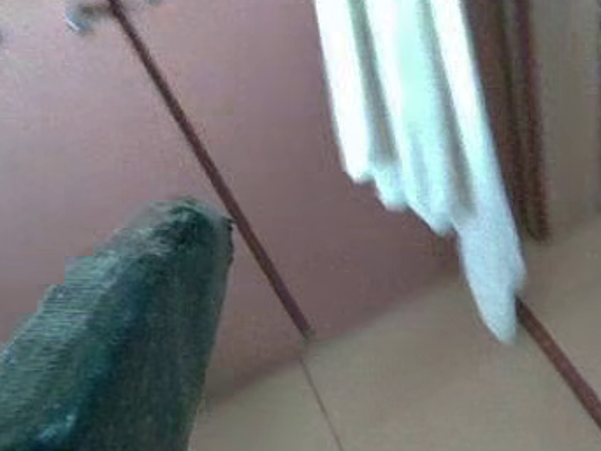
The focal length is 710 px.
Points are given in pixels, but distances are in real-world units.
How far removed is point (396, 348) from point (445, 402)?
108 millimetres

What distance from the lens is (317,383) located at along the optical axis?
100.6 cm

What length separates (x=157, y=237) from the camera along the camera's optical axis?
84 mm

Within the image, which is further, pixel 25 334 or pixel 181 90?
pixel 181 90

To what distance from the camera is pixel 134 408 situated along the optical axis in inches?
2.77

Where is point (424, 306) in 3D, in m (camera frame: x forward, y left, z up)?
(1.014, -0.179, -0.116)

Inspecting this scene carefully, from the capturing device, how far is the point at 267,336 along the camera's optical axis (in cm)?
97.2

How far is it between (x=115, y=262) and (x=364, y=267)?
87.2 cm

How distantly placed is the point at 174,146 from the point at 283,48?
0.477 feet

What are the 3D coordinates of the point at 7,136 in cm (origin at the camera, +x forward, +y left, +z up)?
(63.8, 24.8, 7.8)

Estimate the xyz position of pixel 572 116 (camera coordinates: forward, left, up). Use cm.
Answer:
(83.7, -33.7, 13.6)

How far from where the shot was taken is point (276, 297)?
0.921 meters

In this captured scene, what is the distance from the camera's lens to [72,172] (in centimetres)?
68.8

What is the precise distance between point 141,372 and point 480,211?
678mm

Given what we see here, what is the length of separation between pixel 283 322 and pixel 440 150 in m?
0.408

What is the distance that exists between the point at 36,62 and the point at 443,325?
2.065 ft

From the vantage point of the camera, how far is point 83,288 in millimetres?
75

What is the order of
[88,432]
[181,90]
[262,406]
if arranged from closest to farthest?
[88,432] → [181,90] → [262,406]

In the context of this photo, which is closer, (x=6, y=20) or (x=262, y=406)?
(x=6, y=20)

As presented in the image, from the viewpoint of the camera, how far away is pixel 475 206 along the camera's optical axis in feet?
2.346

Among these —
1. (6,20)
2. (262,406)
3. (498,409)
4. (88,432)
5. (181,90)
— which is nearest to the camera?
(88,432)

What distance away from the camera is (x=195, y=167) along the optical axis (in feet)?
2.415

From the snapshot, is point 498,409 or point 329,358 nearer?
point 498,409
